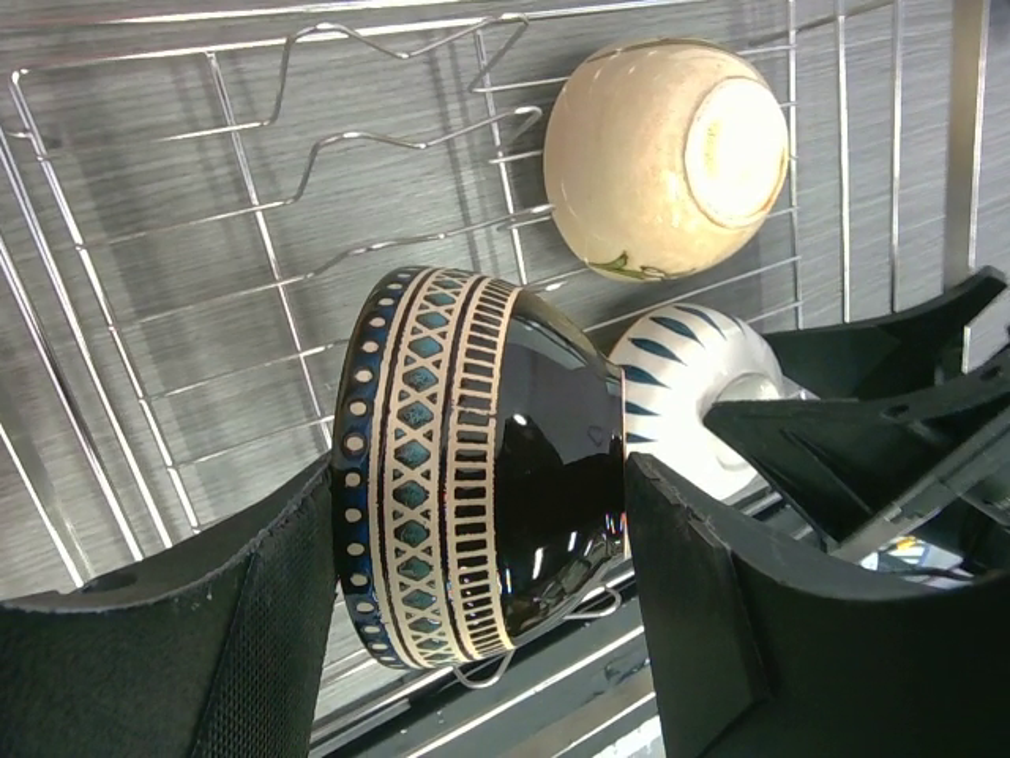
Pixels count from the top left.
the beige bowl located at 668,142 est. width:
10 centimetres.
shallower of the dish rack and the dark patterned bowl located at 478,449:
The dark patterned bowl.
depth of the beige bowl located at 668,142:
25 centimetres.
